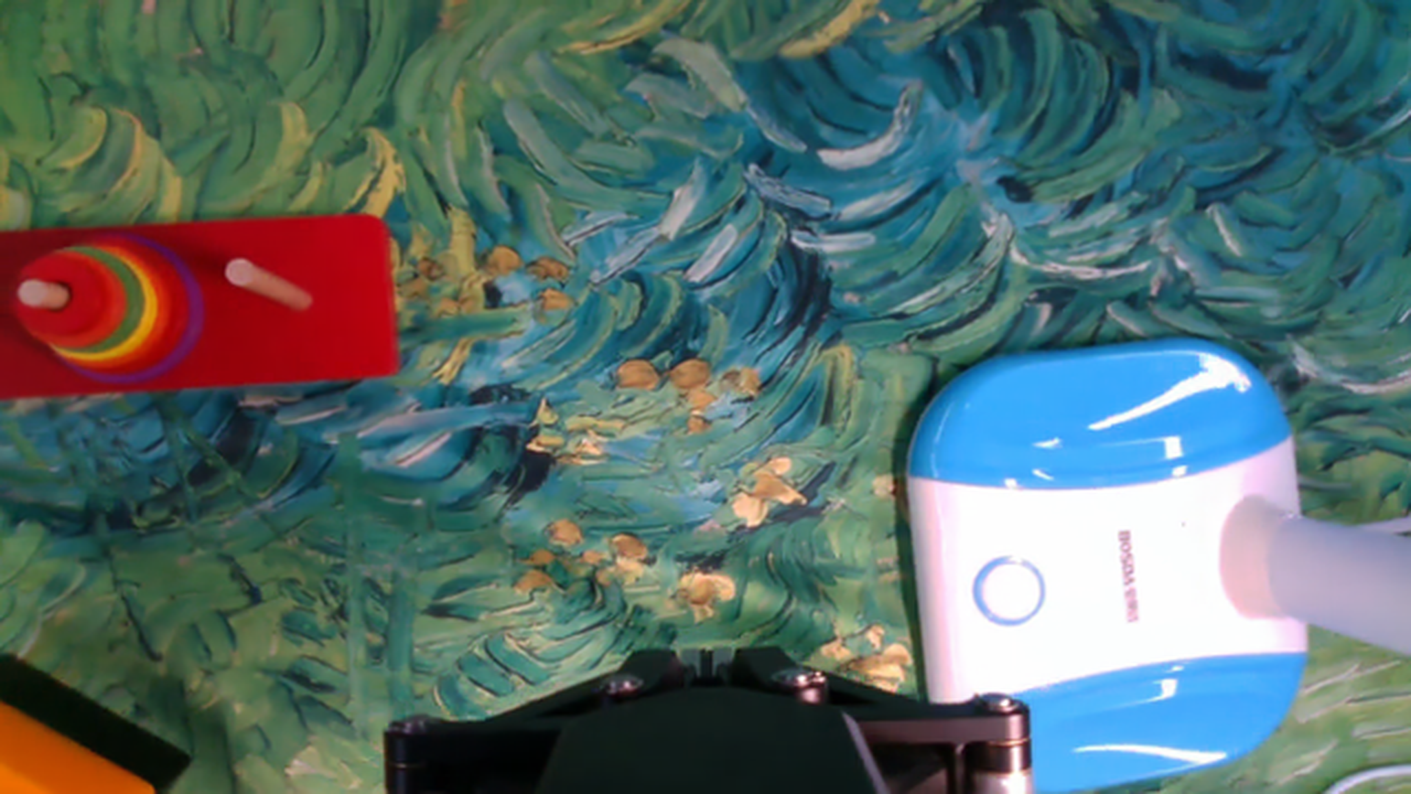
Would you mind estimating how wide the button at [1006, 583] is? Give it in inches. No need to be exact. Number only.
1

